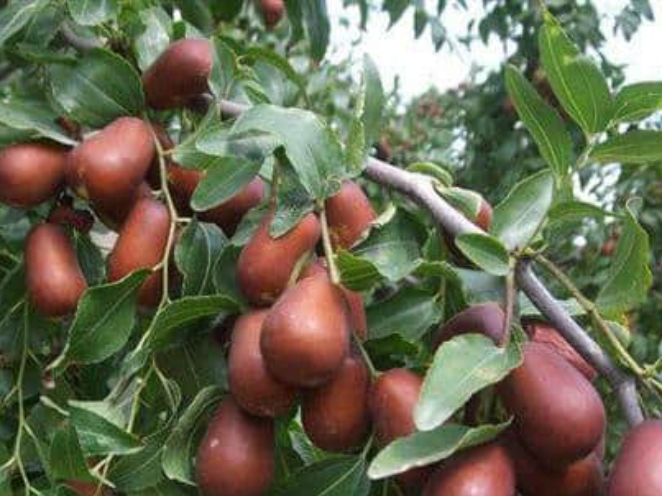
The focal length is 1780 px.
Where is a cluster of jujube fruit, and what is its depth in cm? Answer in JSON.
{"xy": [291, 353], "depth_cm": 48.2}
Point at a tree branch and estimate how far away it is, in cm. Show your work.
Pixel: (524, 273)
Edge pixels: (222, 102), (643, 417)
Span in pixels = sqrt((643 - 222)^2 + (417 - 102)^2) = 526 px
Real span ≈ 15.0 cm
Distance = focal length * real span / span in pixels = 1780 * 15.0 / 526 = 50.8 cm
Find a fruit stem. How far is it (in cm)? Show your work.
Pixel: (329, 250)
Edge pixels: (321, 209), (335, 283)
Span in pixels = sqrt((335 - 321)^2 + (283 - 209)^2) = 75 px
Real span ≈ 2.2 cm
Distance = focal length * real span / span in pixels = 1780 * 2.2 / 75 = 52.2 cm
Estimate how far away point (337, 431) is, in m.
0.507
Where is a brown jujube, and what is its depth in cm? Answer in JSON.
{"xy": [651, 488], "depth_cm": 46.5}
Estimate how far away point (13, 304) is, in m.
0.639
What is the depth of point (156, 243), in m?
0.555
